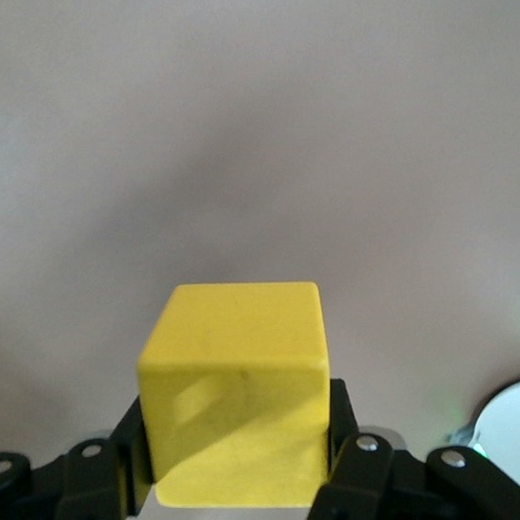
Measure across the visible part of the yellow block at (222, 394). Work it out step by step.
Actual size ≈ 4.7 cm
Edge pixels: (140, 394), (328, 394)
Size in pixels = 328 − 140 = 188 px
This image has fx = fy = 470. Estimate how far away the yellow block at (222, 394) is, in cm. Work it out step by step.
Distance from the camera = focal length × actual size ÷ size in pixels = 470 × 4.7 ÷ 188 = 11.8 cm
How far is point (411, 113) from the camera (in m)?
0.398
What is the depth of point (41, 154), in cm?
39.3
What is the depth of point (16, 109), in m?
0.375
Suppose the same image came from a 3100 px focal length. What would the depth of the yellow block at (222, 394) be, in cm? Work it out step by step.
Distance from the camera = focal length × actual size ÷ size in pixels = 3100 × 4.7 ÷ 188 = 77.5 cm
